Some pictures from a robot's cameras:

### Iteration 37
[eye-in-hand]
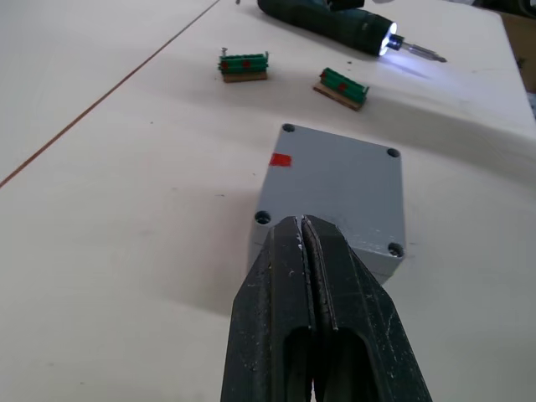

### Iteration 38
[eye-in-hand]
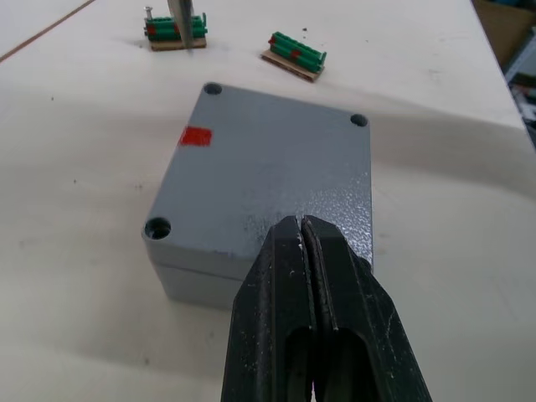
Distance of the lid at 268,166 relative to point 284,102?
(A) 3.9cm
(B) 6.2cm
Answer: A
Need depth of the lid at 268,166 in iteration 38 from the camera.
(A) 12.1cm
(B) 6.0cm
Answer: A
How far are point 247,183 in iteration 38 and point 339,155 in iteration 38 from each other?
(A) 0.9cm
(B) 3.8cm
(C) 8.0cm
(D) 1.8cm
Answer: B
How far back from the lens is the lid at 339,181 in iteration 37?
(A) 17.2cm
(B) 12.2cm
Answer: A
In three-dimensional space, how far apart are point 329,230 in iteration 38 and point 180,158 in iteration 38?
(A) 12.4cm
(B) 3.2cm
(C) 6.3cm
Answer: C
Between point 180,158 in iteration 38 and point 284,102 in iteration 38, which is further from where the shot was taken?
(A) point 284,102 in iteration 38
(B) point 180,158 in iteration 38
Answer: A
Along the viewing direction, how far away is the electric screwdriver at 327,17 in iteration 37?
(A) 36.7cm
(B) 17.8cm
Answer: A
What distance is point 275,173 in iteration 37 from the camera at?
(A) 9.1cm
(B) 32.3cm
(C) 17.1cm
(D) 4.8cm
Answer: C
